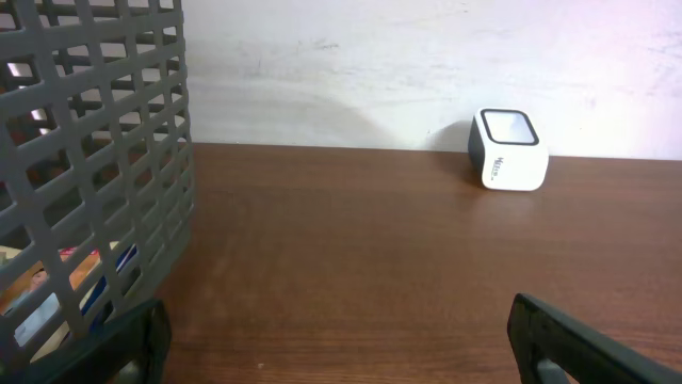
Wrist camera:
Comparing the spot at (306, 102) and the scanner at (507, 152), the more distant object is the spot at (306, 102).
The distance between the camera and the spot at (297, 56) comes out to 55.5 cm.
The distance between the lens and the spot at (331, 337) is 28.1 cm.
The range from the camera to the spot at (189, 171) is 34.7 cm.
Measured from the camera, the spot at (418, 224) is 42.5 cm away.
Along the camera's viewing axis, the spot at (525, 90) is 57.3 cm out.
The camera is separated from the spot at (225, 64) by 56.5 cm.
